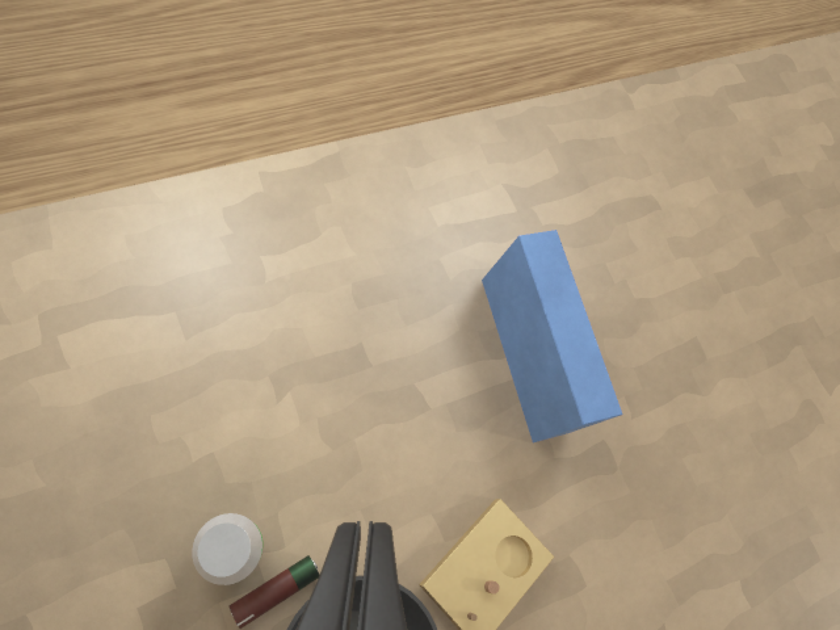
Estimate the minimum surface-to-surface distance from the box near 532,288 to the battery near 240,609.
21.0 cm.
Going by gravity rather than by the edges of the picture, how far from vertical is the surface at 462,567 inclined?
90 degrees.
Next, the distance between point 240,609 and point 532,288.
32.4 cm.
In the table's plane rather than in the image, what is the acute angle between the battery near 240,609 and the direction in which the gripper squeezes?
32 degrees.
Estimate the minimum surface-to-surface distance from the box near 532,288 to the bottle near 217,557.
24.1 cm.
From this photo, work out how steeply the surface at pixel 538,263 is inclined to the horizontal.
0 degrees.
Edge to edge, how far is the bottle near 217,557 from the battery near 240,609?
1.3 cm.
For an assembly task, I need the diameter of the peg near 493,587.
0.9 cm.
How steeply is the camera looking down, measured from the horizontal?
66 degrees.
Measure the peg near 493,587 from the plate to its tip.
0.9 cm.
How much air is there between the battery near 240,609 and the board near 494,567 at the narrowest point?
7.9 cm.
